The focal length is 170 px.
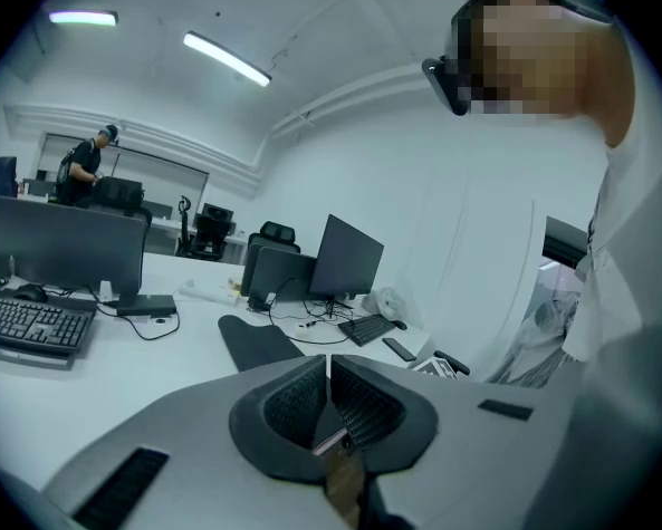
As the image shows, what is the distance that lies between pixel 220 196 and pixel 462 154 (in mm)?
3670

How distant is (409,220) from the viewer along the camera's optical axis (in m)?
1.295

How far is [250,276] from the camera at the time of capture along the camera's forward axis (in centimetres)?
65.0

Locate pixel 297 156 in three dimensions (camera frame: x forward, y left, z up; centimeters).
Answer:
(251.9, 54.8, 181.2)

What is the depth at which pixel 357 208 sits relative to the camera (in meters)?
1.638

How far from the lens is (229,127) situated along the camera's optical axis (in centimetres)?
221.3

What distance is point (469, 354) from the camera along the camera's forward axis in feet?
2.843

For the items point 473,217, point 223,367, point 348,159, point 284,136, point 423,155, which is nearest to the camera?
point 223,367

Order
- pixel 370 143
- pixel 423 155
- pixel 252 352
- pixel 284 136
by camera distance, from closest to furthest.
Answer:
pixel 252 352 → pixel 423 155 → pixel 370 143 → pixel 284 136

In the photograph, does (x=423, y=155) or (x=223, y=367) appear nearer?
(x=223, y=367)

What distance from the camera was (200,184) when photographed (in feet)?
8.291

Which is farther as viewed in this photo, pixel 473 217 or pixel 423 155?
pixel 423 155

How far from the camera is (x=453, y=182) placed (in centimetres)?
108.6

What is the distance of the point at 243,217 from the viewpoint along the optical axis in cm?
322.5

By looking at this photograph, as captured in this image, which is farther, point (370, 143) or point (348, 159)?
point (348, 159)

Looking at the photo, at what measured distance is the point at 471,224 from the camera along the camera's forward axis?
98.7cm

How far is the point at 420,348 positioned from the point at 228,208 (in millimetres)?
3681

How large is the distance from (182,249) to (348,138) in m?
2.415

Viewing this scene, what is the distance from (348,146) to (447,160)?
117.5cm

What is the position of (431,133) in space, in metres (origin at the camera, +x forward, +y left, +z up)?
(1.214, -0.934, 1.233)

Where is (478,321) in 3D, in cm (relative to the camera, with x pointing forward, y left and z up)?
(87.9, -98.2, -36.8)

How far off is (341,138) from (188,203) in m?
2.064

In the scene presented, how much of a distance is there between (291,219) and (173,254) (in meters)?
2.396
